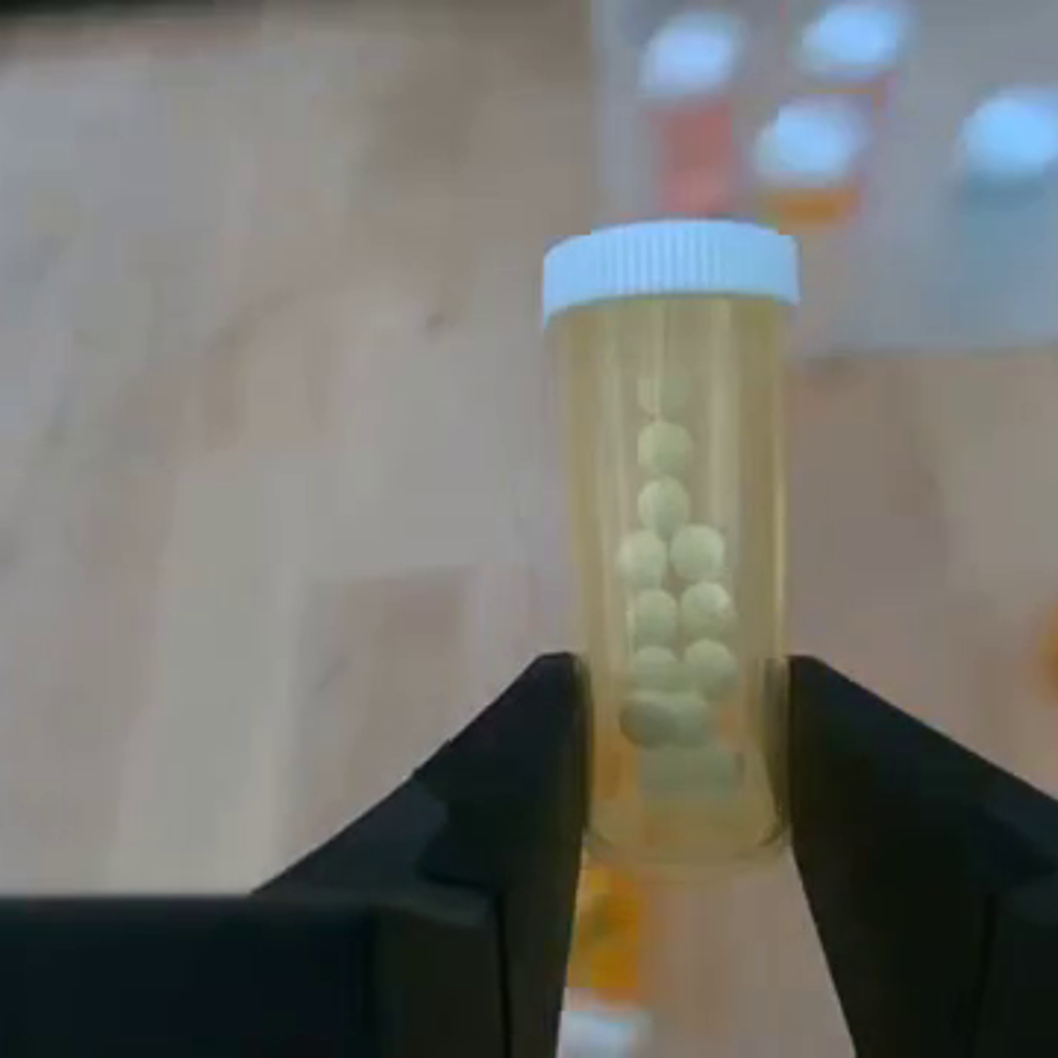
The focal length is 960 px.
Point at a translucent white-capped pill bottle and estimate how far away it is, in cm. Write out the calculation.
Pixel: (671, 292)
Edges: (671, 221), (671, 865)
Size in pixels = 865 - 221 = 644 px
Actual size ≈ 6.3 cm
Distance from the camera = focal length * actual size / size in pixels = 960 * 6.3 / 644 = 9.4 cm
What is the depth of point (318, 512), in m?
0.290
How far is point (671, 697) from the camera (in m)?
0.094
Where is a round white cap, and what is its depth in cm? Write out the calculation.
Pixel: (692, 54)
Edges: (645, 55), (739, 55)
Size in pixels = 739 - 645 = 94 px
Actual size ≈ 2.7 cm
Distance from the camera = focal length * actual size / size in pixels = 960 * 2.7 / 94 = 27.6 cm
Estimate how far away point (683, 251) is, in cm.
8.8
